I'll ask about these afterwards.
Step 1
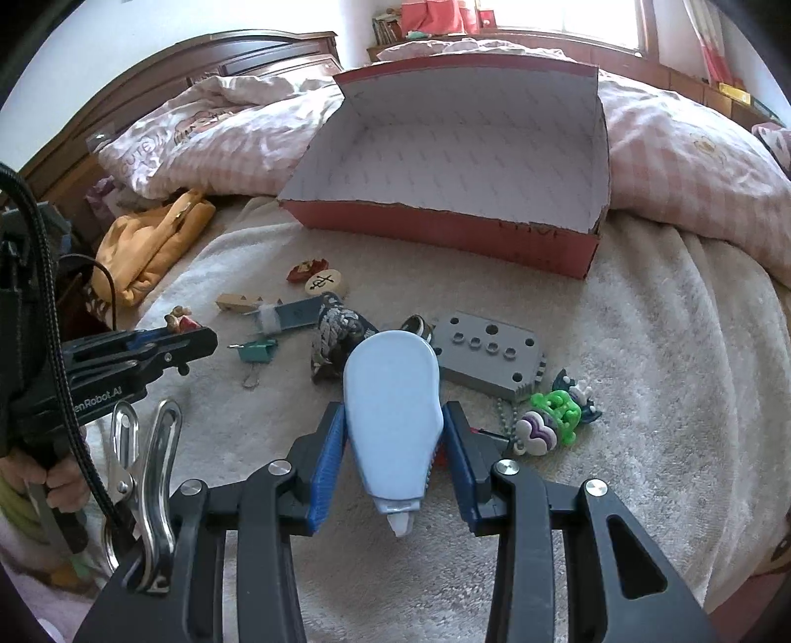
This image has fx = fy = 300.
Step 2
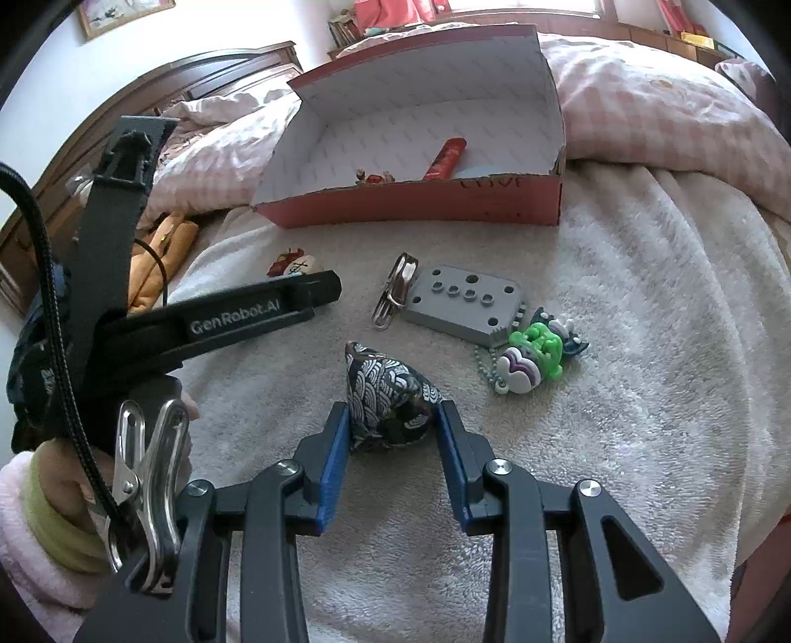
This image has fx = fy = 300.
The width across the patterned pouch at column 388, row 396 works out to 1.4 in.
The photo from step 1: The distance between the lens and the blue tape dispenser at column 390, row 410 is 4.4 in.
